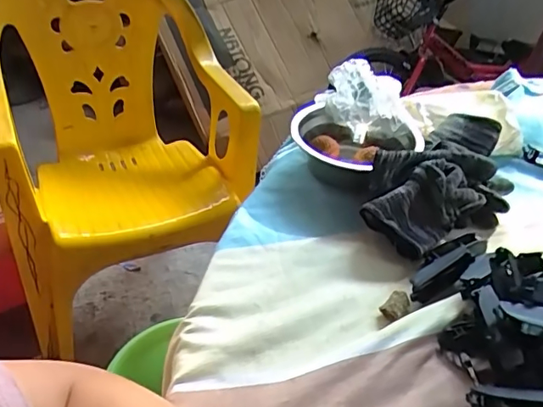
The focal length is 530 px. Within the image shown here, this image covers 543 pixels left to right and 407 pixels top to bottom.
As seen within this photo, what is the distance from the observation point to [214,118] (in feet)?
4.312

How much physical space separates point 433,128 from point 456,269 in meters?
0.230

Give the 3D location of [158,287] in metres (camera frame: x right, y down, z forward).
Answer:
(-0.333, 0.248, 1.538)

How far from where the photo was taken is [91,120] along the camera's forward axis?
4.816 ft

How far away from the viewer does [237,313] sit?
1.368 ft

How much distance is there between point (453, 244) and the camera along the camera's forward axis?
0.479 metres

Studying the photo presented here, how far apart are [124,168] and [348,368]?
3.878 ft

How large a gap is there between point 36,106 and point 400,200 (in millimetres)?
2222

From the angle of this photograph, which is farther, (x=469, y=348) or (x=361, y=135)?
(x=361, y=135)

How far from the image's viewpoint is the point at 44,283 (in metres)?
1.190

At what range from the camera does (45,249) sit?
1.115 meters

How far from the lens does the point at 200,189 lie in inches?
53.36

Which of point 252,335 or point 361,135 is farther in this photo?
point 361,135

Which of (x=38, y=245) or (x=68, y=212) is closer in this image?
(x=38, y=245)

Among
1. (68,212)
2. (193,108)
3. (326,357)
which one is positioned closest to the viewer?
(326,357)

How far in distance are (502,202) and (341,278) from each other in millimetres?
198

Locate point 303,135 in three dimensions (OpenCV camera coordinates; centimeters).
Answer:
(3.6, -7.7, 59.6)

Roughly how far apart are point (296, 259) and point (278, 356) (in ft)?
0.338

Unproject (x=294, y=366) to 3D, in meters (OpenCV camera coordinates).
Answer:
(0.017, 0.118, 0.383)

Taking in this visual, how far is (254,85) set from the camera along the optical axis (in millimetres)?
2151

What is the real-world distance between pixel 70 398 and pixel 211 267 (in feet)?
0.597

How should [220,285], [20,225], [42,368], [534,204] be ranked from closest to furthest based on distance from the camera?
[42,368], [220,285], [534,204], [20,225]

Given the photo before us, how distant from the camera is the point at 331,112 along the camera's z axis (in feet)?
1.983
